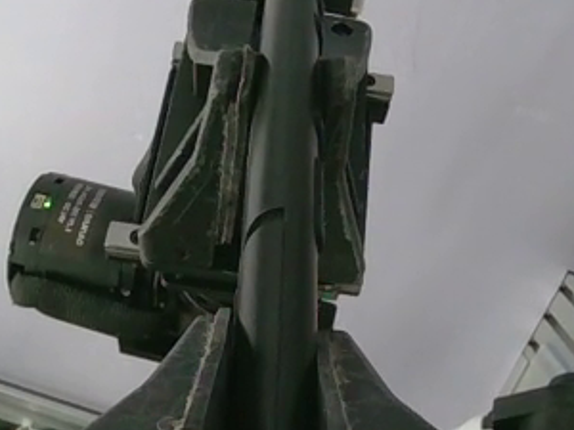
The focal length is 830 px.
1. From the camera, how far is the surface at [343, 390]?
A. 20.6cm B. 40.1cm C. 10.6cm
C.
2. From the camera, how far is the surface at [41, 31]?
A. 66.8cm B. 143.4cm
A.
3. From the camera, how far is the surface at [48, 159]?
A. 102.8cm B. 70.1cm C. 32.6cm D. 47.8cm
B.
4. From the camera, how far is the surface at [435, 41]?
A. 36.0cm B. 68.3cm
B.
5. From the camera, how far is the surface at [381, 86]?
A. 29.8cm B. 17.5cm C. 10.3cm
A.
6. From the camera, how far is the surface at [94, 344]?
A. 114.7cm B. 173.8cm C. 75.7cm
C.
